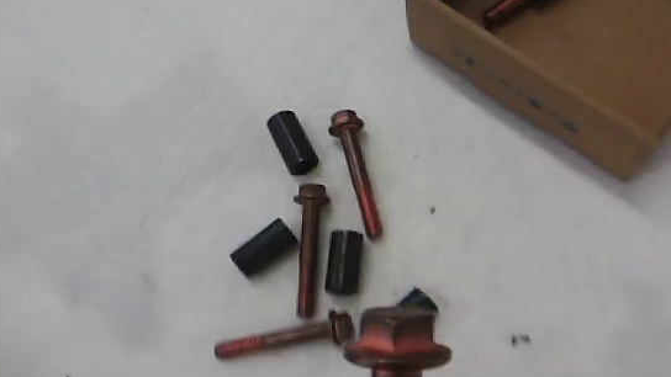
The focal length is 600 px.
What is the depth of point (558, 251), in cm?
31.7
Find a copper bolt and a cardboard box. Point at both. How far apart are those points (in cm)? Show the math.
Copper bolt: pixel (345, 122), depth ≈ 32.4 cm
Cardboard box: pixel (603, 67), depth ≈ 33.2 cm
Gap in the image plane ≈ 14.4 cm
Depth gap = 33.2 − 32.4 = 0.8 cm
Straight-line distance = √(gap in the image plane² + depth gap²) = √(14.4² + 0.8²) = 14.4 cm
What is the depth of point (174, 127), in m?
0.348
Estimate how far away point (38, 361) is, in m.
0.328
